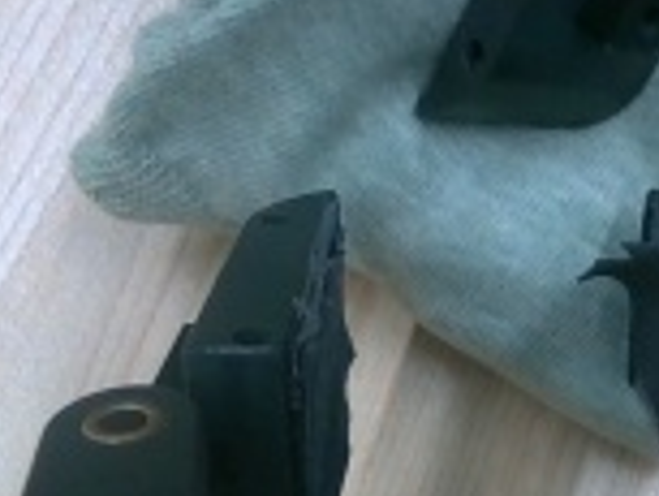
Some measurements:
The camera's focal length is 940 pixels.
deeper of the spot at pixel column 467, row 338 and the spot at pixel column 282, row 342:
The spot at pixel column 467, row 338
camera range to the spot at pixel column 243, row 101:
10.6 cm
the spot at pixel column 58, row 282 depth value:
13.1 cm
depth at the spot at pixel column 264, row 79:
10.5 cm
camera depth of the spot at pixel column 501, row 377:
12.4 cm
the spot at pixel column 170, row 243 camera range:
13.1 cm
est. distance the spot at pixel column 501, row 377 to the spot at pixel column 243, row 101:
5.0 cm
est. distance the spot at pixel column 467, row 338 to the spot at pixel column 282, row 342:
4.4 cm
